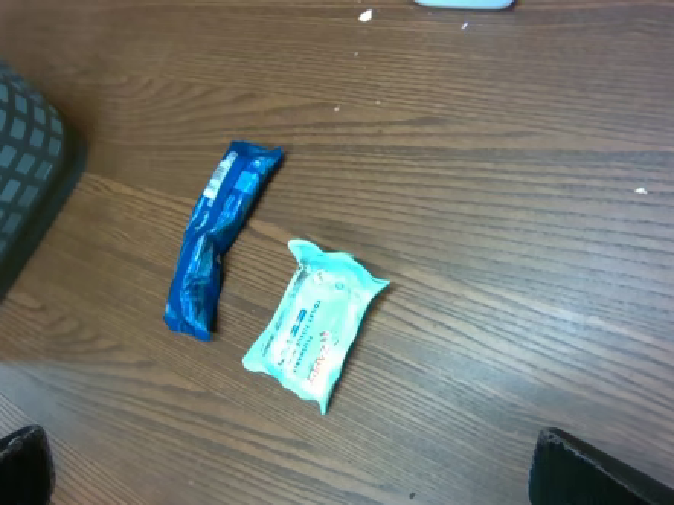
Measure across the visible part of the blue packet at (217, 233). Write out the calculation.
Real span ~ 18.4 cm
Edges: (180, 331), (252, 144)
Span in pixels = sqrt((252 - 180)**2 + (331 - 144)**2) = 200 px
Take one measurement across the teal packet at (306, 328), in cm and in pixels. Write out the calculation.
Real span ~ 11.6 cm
Edges: (280, 382), (343, 253)
Span in pixels = sqrt((343 - 280)**2 + (382 - 253)**2) = 144 px
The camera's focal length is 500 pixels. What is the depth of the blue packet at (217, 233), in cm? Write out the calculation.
Distance = focal length * real span / span in pixels = 500 * 18.4 / 200 = 46.0 cm
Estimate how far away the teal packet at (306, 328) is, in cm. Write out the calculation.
Distance = focal length * real span / span in pixels = 500 * 11.6 / 144 = 40.3 cm
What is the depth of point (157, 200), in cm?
52.2
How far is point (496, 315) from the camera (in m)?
0.355
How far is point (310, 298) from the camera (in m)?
0.398
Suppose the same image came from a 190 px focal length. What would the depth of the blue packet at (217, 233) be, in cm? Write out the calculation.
Distance = focal length * real span / span in pixels = 190 * 18.4 / 200 = 17.5 cm
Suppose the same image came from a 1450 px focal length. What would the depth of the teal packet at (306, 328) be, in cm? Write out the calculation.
Distance = focal length * real span / span in pixels = 1450 * 11.6 / 144 = 116.8 cm
